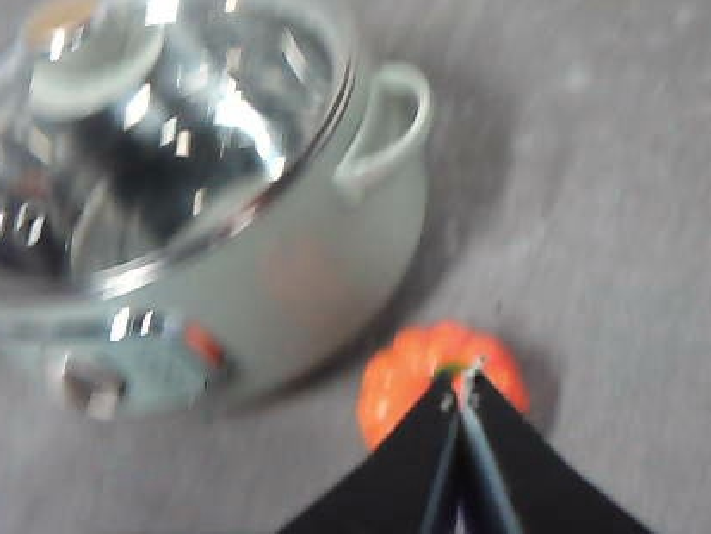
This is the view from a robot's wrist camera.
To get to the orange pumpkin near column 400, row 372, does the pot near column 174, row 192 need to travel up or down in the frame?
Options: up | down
down
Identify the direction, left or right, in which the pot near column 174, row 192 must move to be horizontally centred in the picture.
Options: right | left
right
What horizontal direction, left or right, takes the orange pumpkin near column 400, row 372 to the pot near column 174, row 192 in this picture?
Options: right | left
left
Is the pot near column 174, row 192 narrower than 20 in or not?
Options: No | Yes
Yes
